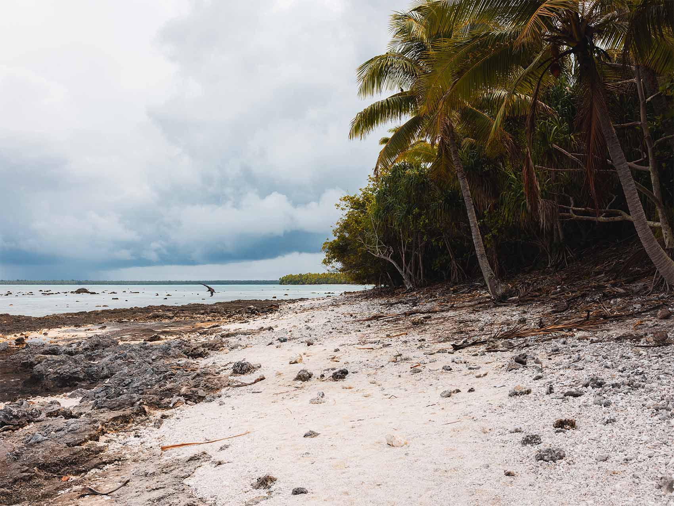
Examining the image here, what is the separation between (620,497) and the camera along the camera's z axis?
2.59 metres

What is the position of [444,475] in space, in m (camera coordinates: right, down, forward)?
(0.83, 1.72, 3.18)

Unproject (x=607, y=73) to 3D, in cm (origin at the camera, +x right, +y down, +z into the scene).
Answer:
(696, -461, 1055)

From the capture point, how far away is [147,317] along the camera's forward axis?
22781mm

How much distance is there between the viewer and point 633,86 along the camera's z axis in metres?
11.8

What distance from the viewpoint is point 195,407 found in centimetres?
578

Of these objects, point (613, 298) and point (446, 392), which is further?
point (613, 298)

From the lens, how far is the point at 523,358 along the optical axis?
18.7 feet

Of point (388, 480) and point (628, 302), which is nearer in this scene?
point (388, 480)

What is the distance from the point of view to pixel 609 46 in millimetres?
8336

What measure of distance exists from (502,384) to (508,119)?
492 inches

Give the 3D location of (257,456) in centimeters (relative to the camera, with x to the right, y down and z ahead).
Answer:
(-76, 194, 393)

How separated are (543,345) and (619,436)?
10.5ft

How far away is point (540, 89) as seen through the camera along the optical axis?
1131cm

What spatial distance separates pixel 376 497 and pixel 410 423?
1.33m

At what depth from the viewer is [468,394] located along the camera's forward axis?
483 cm

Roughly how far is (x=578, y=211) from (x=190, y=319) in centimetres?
1889

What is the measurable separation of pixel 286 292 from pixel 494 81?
6187 cm

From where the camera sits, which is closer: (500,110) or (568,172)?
(500,110)

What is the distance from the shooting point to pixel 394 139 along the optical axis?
14.1 metres

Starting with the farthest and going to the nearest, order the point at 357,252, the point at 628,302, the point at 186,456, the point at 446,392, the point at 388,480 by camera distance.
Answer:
the point at 357,252
the point at 628,302
the point at 446,392
the point at 186,456
the point at 388,480

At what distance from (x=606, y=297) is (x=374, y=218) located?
13635 mm

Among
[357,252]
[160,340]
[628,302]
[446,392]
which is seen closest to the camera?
[446,392]
